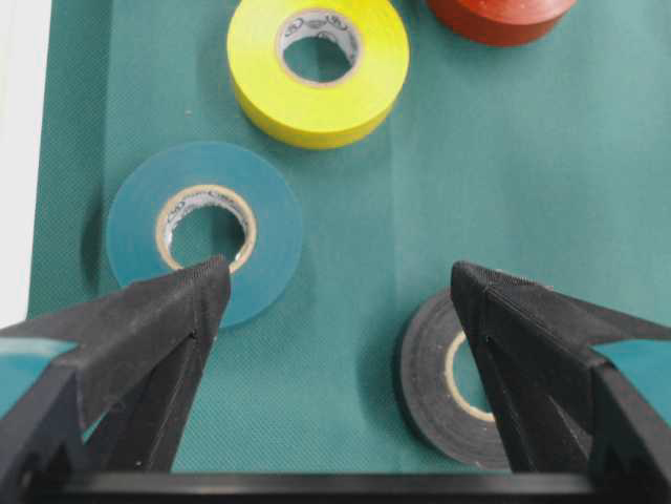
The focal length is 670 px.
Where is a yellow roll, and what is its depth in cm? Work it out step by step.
Position in the image: (308, 114)
Edge pixels: (231, 74), (406, 74)
Size in pixels = 406 - 231 = 175 px
Actual size ~ 7.1 cm
Depth = focal length * actual size / size in pixels = 670 * 7.1 / 175 = 27.2 cm
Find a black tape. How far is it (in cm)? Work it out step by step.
Position in the image: (467, 438)
Edge pixels: (414, 316), (465, 462)
Size in pixels = sqrt((465 - 414)**2 + (462 - 316)**2) = 155 px
Actual size ~ 5.5 cm
Depth = focal length * actual size / size in pixels = 670 * 5.5 / 155 = 23.8 cm
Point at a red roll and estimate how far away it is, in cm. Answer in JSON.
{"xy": [501, 23], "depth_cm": 28.2}
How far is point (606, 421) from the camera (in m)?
0.089
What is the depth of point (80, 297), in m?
0.255
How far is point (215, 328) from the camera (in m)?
0.158
